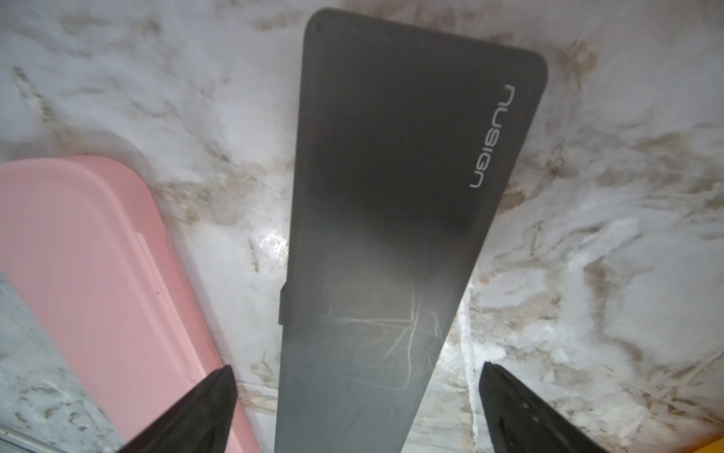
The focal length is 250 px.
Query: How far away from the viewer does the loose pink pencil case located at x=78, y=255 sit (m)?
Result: 0.113 metres
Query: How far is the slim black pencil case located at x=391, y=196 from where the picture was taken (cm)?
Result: 8.3 centimetres
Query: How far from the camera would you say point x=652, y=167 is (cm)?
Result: 9.8 centimetres
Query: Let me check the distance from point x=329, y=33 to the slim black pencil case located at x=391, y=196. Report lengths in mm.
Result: 46 millimetres
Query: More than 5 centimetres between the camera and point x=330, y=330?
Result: yes
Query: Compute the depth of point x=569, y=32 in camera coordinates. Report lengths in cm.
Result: 8.5 centimetres
